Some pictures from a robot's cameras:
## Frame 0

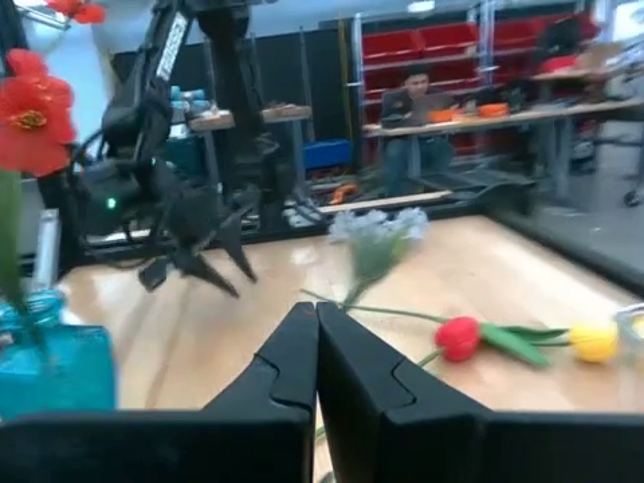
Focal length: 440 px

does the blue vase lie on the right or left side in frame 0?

left

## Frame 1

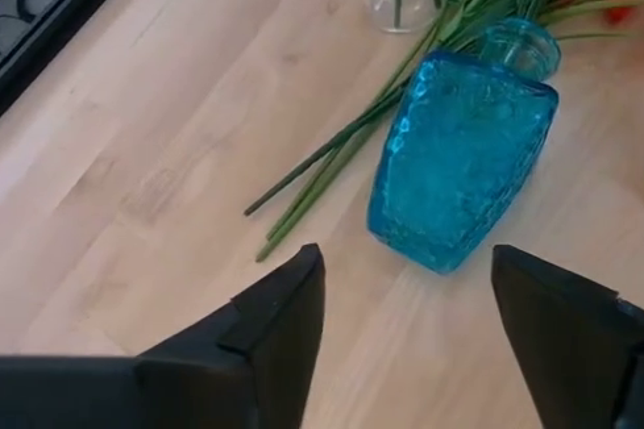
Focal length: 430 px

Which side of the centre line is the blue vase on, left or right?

right

